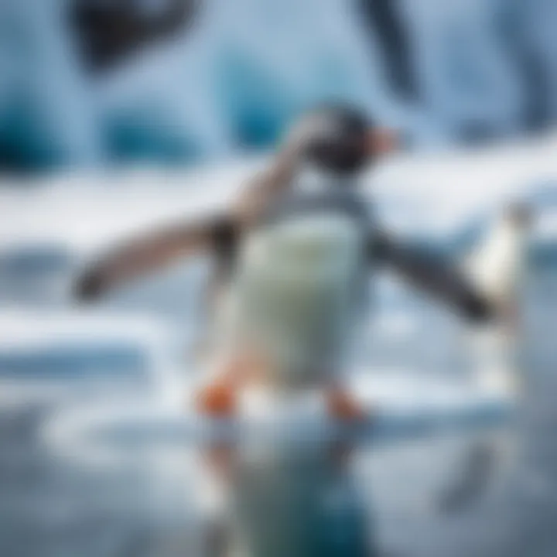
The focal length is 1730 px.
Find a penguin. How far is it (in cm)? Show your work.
Pixel: (293, 264)
Edge pixels: (200, 394), (395, 146)
Size in pixels = √((395 - 200)² + (394 - 146)²) = 315 px
True size ≈ 54.0 cm
Depth = focal length × true size / size in pixels = 1730 × 54.0 / 315 = 296.6 cm
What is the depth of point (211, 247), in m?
2.976
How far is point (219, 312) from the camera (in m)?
2.965
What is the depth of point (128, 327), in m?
2.973
